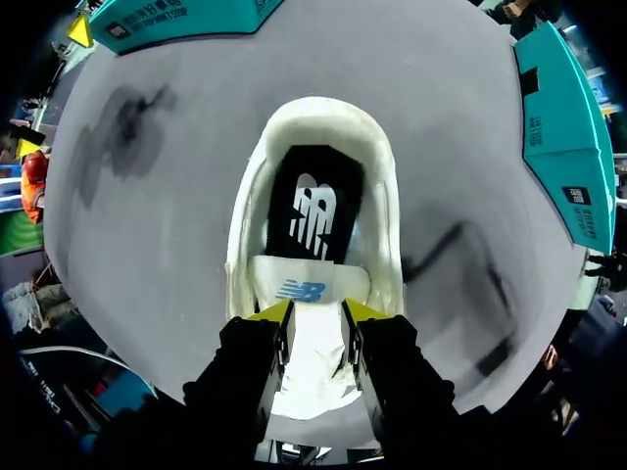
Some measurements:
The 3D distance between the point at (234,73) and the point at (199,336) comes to 12.0 in.
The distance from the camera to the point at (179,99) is 6.6 in.
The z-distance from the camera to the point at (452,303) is 7.6 in.
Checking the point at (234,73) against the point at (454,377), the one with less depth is the point at (234,73).
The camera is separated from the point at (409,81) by 6.5 in.
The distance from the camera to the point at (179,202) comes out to 7.1 in.
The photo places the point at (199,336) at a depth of 7.8 in.
